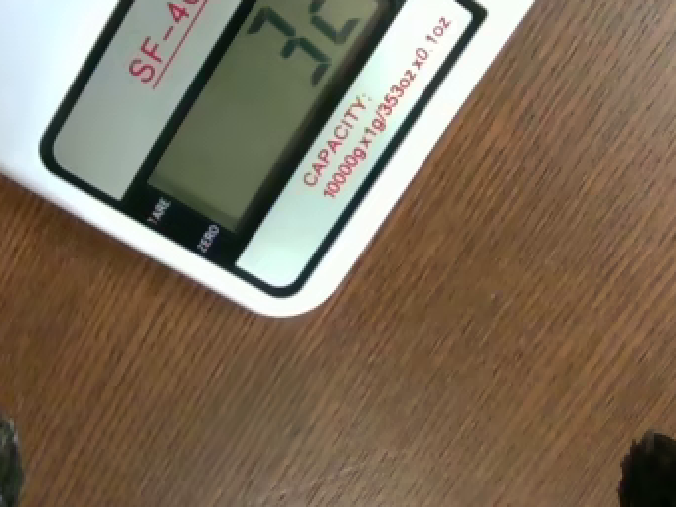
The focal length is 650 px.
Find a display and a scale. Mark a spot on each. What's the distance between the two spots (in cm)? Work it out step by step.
Display: at (303, 32), depth ≈ 11.7 cm
Scale: at (197, 46), depth ≈ 11.5 cm
Offset in the image plane ≈ 1.9 cm
Depth offset = 11.7 − 11.5 = 0.2 cm
Total distance = √(offset in the image plane² + depth offset²) = √(1.9² + 0.2²) = 1.9 cm
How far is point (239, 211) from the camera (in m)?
0.124
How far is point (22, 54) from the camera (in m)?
0.112
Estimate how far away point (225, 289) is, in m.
0.128
